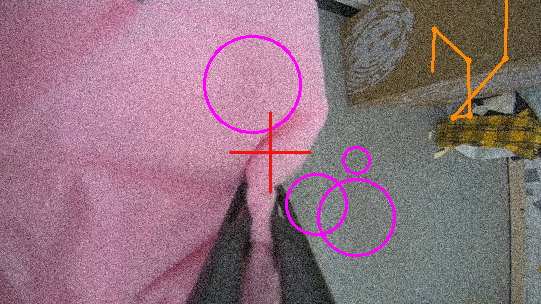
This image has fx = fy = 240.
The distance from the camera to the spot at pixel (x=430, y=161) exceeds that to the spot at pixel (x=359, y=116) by 15.0 cm.
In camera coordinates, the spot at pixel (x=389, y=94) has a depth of 59.8 cm.
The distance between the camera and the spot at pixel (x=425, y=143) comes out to 86.1 cm.
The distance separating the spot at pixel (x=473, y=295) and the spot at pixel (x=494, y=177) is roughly 55.3 cm.
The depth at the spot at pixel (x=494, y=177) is 113.2 cm.
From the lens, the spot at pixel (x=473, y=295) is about 98.8 cm away.
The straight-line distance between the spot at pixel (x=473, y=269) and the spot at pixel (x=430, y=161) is 56.2 cm.
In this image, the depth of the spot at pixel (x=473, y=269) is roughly 99.0 cm.
